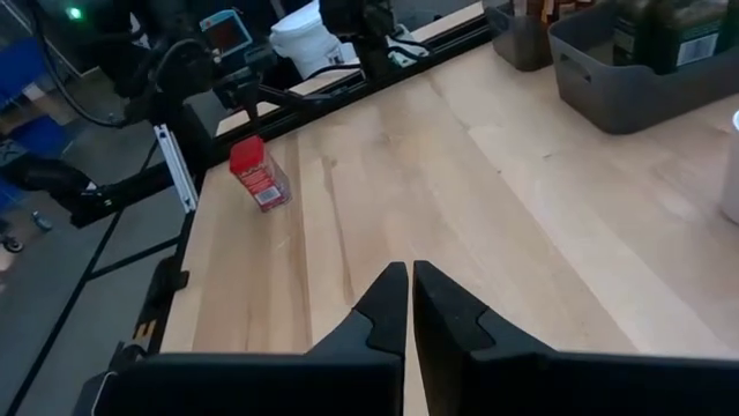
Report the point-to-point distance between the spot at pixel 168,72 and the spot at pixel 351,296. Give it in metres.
0.292 m
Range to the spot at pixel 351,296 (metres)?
0.367 m
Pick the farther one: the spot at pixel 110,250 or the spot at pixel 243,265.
the spot at pixel 110,250
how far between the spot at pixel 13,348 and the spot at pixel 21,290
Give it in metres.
0.582 m
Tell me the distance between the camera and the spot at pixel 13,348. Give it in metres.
1.976 m
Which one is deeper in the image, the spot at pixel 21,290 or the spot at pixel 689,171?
the spot at pixel 21,290
